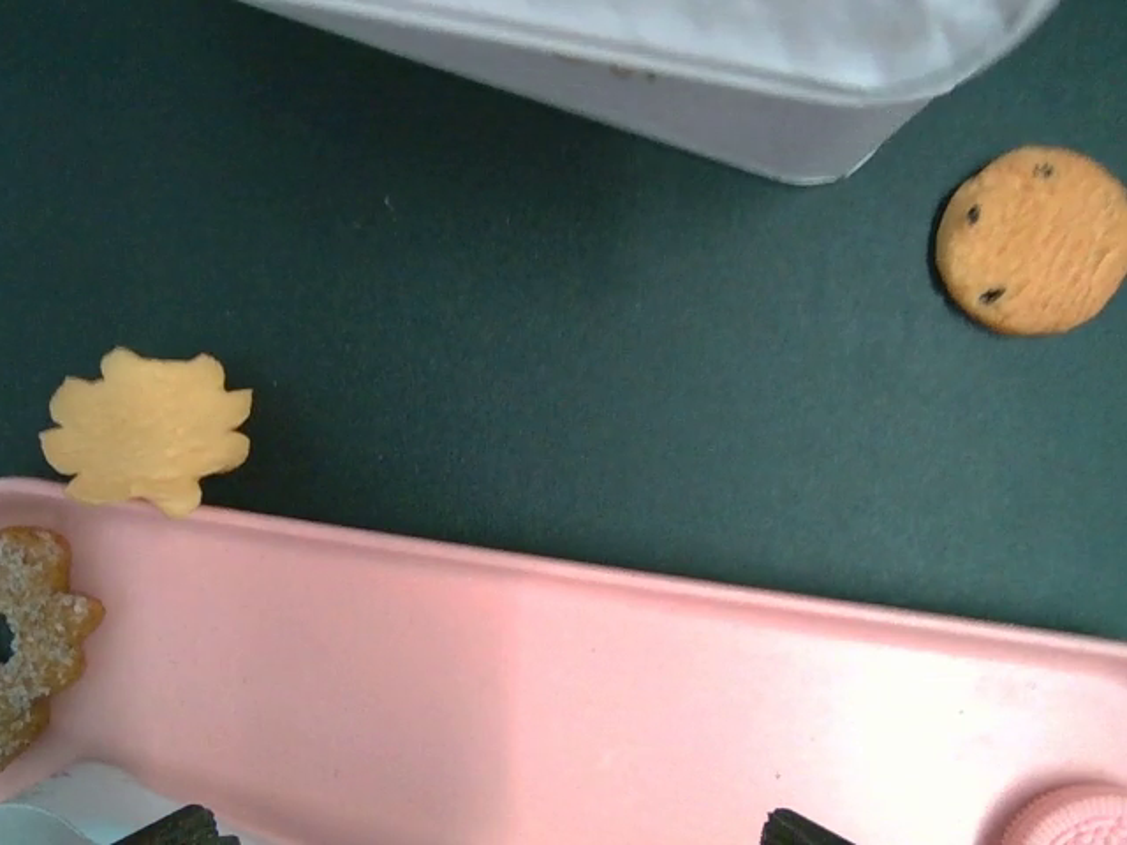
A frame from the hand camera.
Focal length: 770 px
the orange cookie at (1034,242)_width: 0.04 m
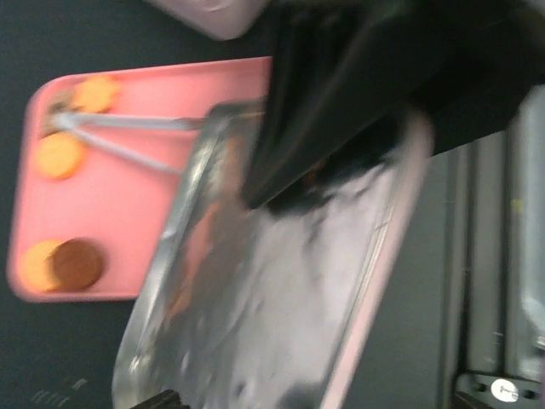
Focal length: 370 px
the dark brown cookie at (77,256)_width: 0.04 m
